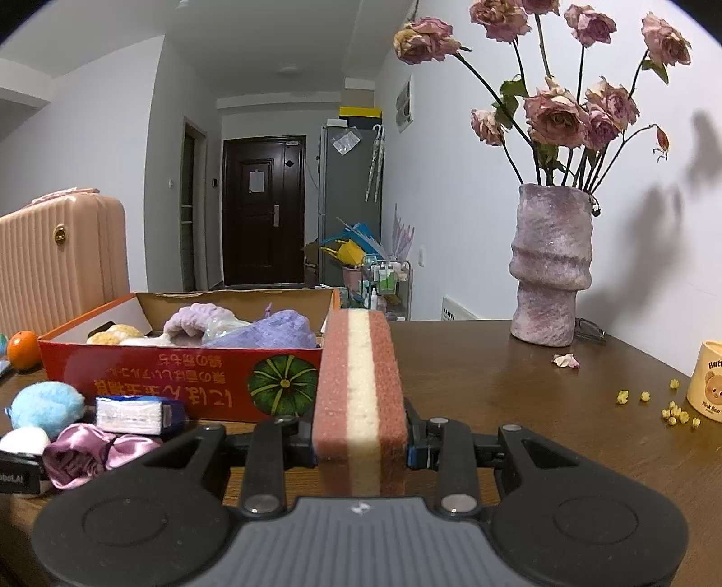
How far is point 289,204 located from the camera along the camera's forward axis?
14.010 ft

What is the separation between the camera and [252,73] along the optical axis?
2.84 metres

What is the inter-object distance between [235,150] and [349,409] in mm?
4834

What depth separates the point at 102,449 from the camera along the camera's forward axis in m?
0.15

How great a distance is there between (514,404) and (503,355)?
0.442 feet

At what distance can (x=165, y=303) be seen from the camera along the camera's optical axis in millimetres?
445

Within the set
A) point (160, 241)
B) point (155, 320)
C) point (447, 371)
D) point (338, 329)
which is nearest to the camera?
point (338, 329)

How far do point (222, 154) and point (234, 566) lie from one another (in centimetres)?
492.0

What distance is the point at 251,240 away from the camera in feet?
14.25

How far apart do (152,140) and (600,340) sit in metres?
3.06

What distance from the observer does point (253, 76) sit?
293.0 cm

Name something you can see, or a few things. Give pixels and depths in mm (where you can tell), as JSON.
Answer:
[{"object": "bear cup", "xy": [706, 384]}, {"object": "pink-and-cream striped sponge block", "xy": [359, 398], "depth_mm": 110}, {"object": "box", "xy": [181, 384], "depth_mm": 247}]

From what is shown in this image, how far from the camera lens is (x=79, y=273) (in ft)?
1.10

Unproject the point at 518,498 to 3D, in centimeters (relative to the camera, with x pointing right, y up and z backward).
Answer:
(3.0, -3.3, -5.4)

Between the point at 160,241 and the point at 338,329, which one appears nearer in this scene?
the point at 338,329

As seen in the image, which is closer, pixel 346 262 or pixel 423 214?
pixel 423 214

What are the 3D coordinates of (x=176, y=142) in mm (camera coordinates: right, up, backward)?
(-1776, 1753, -2504)

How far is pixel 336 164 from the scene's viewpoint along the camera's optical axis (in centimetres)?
265.7
